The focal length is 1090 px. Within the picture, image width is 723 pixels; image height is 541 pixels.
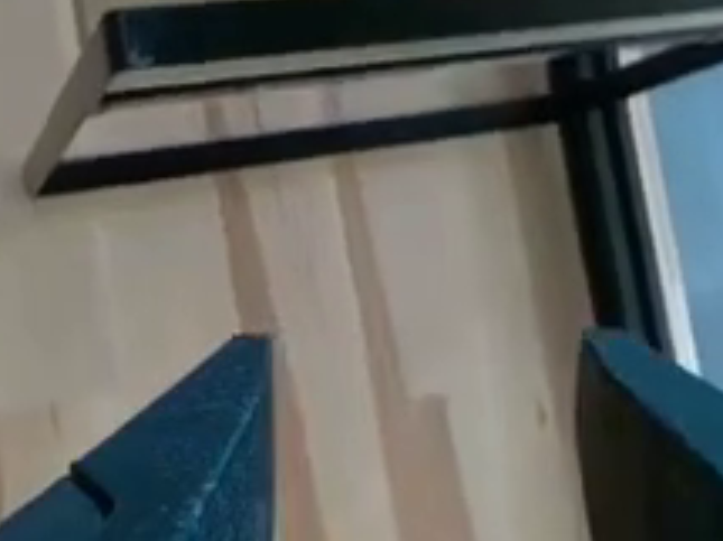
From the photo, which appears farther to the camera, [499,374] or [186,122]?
[499,374]

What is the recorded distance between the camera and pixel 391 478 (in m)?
0.40

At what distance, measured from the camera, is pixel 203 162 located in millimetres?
374

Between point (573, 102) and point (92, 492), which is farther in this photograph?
point (573, 102)

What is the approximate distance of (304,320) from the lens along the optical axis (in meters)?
0.39

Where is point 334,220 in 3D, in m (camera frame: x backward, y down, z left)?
(-0.392, -0.019, 0.010)

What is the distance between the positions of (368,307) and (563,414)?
9.1cm

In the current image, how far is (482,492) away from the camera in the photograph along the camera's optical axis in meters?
0.41

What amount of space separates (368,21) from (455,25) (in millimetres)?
19

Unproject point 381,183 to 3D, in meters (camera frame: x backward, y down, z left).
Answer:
(-0.400, -0.032, -0.007)

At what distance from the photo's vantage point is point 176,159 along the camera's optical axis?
1.215 ft

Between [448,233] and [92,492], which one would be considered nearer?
[92,492]

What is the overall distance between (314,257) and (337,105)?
55 mm

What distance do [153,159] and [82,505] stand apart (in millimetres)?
306

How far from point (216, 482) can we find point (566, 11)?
0.556ft

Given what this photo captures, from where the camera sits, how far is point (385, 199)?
40.0cm

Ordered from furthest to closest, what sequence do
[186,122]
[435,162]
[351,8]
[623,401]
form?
[435,162] > [186,122] > [351,8] > [623,401]

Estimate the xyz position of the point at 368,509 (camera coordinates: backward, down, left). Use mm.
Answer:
(-394, 84, -2)

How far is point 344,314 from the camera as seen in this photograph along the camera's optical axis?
393 mm

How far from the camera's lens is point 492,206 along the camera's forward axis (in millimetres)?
417

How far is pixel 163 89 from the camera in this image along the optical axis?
0.684 ft

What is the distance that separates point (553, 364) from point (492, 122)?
0.10 metres

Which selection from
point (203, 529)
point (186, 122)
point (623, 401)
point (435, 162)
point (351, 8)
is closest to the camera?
point (203, 529)
